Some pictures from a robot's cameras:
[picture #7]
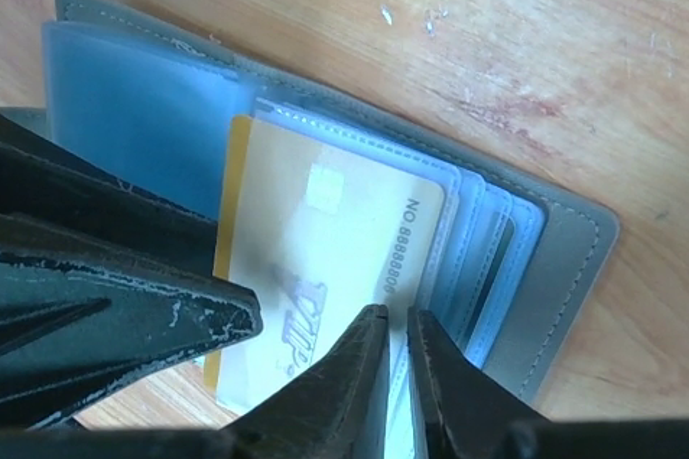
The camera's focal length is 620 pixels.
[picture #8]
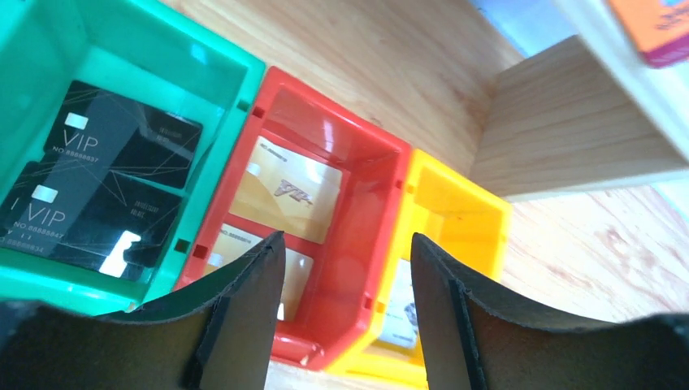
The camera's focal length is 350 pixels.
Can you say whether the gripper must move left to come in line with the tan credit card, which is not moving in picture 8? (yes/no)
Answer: yes
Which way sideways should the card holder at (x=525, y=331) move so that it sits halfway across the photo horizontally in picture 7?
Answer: left
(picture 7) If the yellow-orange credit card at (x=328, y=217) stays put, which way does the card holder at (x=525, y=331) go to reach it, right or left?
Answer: left
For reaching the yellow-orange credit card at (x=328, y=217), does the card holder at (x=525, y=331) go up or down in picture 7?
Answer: up
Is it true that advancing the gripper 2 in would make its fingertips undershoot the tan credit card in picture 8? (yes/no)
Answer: yes
